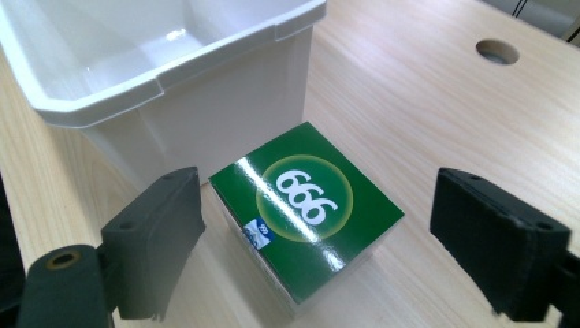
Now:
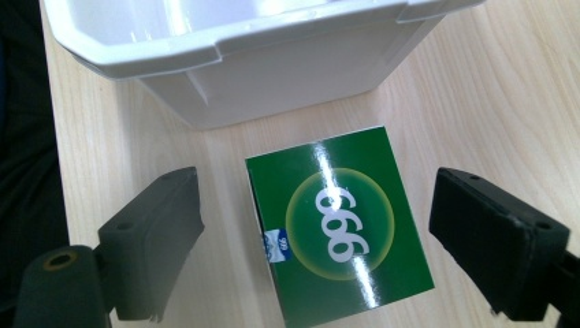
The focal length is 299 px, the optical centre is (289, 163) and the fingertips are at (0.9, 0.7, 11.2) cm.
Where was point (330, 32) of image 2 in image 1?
[235, 60]
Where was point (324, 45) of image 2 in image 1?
[237, 76]
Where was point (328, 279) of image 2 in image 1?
[313, 242]
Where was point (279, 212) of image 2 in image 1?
[250, 205]
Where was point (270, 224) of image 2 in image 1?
[246, 218]
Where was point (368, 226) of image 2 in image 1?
[328, 189]
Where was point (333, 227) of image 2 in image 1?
[300, 200]
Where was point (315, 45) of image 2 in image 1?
[230, 77]
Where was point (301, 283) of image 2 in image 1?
[291, 255]
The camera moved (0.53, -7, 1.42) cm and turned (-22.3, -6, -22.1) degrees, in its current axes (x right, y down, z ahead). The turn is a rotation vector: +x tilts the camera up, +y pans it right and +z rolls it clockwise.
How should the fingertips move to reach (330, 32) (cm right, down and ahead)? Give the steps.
Match in image 1: (235, 60)
Lens distortion: small
With the camera's turn undone = (235, 60) rotated by (22.3, 6, 22.1) degrees = (336, -106)
Parallax in y = -106 - 32 = -138 px
Pixels from centre = -106 - 163 = -269 px
Depth = (focal length · move down - pixels from centre · move ahead) / parallax = (299 · (-7) - (-269) · 1.42) / (-138) = (-2093 - (-381.98)) / (-138) = -1711.02 / (-138) = 12.4 cm
Right of the camera = (x - centre x) · depth / focal length = (330 - 289) · 12.4 / 299 = 1.7 cm
Down from the camera = (y - centre y) · depth / focal length = (32 - 163) · 12.4 / 299 = -5.4 cm
Offset = (right, down, depth) - fingertips = (1.7, -5.4, 12.4) - (0.9, 0.7, 11.2) = (0.8, -6.1, 1.2) cm
If I closed now, would that point be between the fingertips? no
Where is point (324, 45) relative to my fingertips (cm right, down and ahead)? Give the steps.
Match in image 1: (237, 76)
Lens distortion: small
With the camera's turn undone = (237, 76) rotated by (22.3, 6, 22.1) degrees = (331, -82)
Parallax in y = -82 - 45 = -127 px
Pixels from centre = -82 - 163 = -245 px
Depth = (focal length · move down - pixels from centre · move ahead) / parallax = (299 · (-7) - (-245) · 1.42) / (-127) = (-2093 - (-347.9)) / (-127) = -1745.1 / (-127) = 13.7 cm
Right of the camera = (x - centre x) · depth / focal length = (324 - 289) · 13.7 / 299 = 1.6 cm
Down from the camera = (y - centre y) · depth / focal length = (45 - 163) · 13.7 / 299 = -5.4 cm
Offset = (right, down, depth) - fingertips = (1.6, -5.4, 13.7) - (0.9, 0.7, 11.2) = (0.7, -6.1, 2.5) cm
If I closed now, would that point be between the fingertips? no
